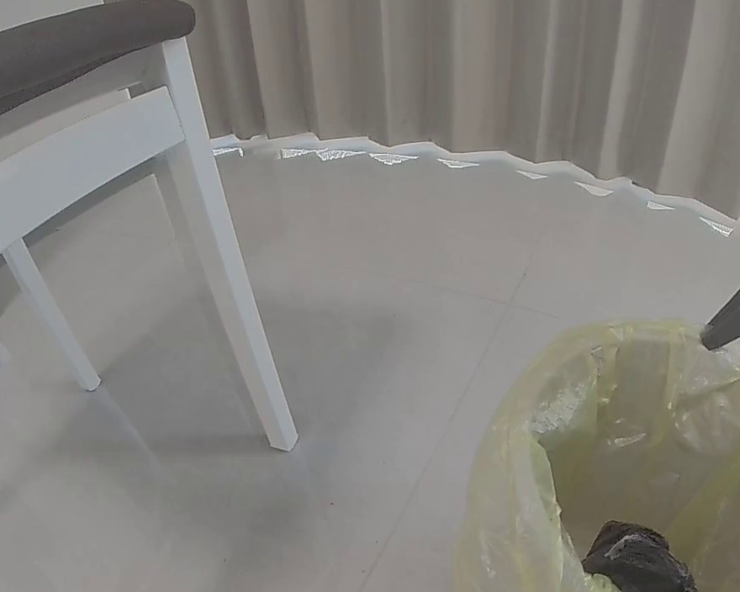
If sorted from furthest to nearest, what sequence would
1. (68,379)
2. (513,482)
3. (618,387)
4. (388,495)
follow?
(68,379)
(388,495)
(618,387)
(513,482)

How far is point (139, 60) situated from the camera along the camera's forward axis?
0.25 metres

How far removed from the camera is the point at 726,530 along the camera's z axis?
8.92 inches

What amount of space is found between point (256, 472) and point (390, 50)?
1.27m

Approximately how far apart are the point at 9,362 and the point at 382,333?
29.76 inches

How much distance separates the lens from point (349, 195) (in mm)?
1187

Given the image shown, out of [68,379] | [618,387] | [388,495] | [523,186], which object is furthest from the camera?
[523,186]

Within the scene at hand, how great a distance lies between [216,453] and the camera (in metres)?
0.51

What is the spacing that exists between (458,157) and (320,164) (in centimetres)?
43.5

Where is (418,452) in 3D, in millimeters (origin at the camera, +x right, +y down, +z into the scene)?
(57, 183, 489)

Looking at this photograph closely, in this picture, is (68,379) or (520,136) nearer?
(68,379)

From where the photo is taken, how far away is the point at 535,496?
0.17m

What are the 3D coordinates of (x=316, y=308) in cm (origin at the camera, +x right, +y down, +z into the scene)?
(-9.1, 2.0, 75.7)

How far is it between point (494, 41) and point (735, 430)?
1.25 metres

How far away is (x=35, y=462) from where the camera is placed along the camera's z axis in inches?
20.50

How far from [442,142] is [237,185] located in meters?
0.65

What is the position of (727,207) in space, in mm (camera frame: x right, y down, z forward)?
(963, -308, 1017)

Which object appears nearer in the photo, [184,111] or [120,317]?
[184,111]

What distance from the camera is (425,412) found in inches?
21.32

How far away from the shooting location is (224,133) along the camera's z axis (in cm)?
180.4

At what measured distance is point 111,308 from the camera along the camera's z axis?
84.5 centimetres

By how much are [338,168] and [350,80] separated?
0.34 metres

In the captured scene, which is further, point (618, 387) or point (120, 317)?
point (120, 317)
